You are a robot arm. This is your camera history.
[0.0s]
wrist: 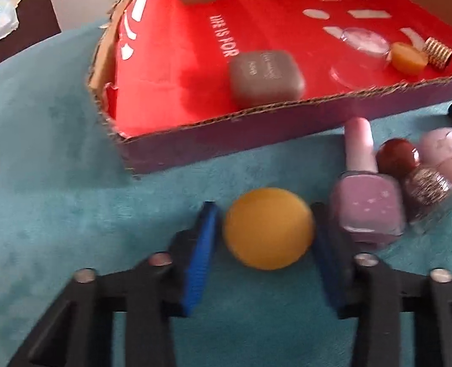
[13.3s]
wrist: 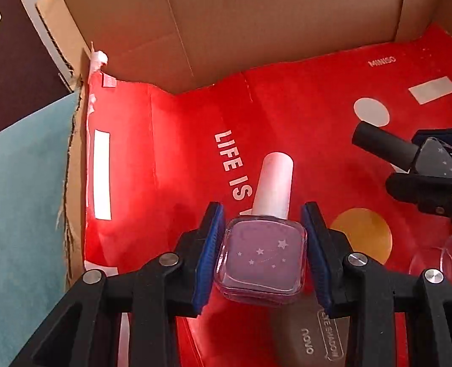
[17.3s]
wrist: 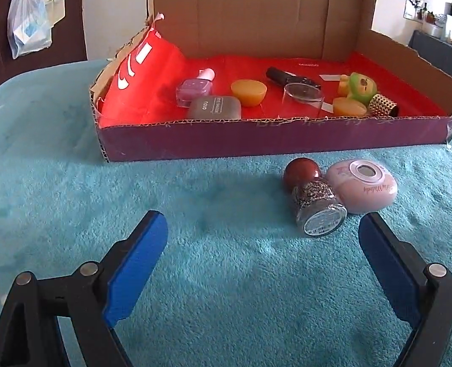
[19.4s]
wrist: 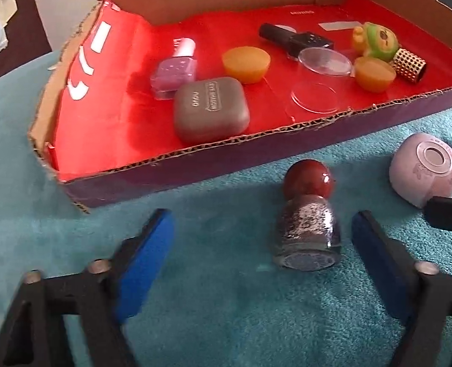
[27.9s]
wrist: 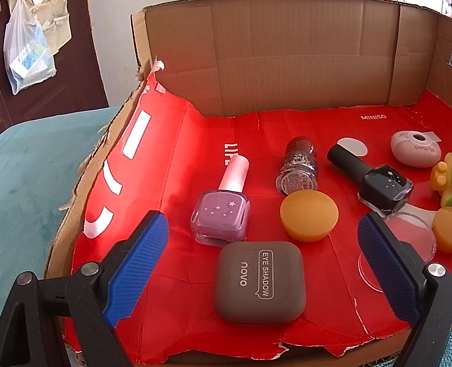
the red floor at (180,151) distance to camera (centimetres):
22
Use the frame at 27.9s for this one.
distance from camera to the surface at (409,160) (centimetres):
19
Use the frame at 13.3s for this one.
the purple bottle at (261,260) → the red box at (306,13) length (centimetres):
19
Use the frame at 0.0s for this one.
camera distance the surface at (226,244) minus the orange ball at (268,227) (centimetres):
2
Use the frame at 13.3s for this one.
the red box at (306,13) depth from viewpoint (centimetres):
17
